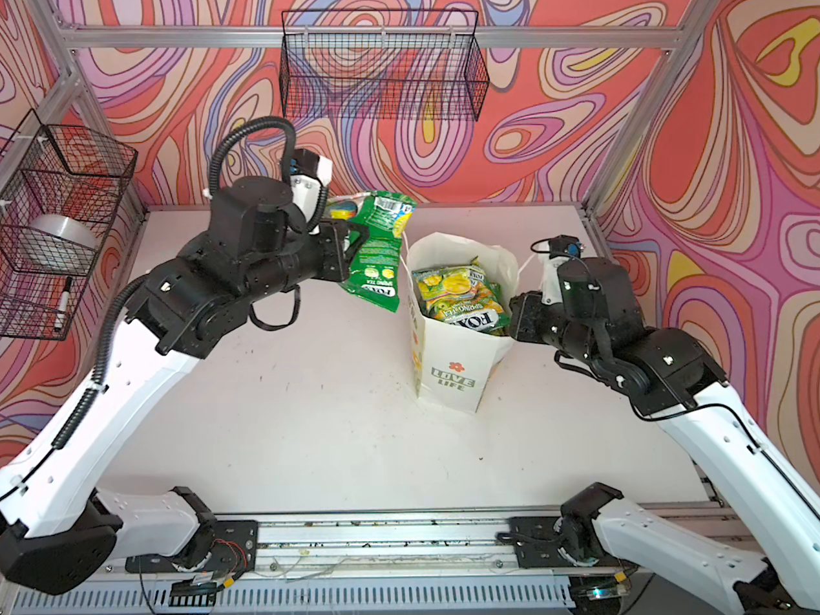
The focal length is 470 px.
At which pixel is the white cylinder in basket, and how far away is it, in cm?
(54, 236), 70.2 cm
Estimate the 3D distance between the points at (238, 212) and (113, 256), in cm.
88.6
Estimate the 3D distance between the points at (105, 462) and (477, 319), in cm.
57.0
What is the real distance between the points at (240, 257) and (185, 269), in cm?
5.1
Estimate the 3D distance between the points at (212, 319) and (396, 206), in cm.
29.0
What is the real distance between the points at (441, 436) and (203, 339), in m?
0.60
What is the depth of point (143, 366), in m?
0.39
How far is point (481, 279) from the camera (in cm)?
82.1
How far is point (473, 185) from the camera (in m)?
1.25
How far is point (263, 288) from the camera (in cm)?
47.1
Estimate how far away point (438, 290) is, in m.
0.81
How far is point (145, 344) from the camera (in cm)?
39.8
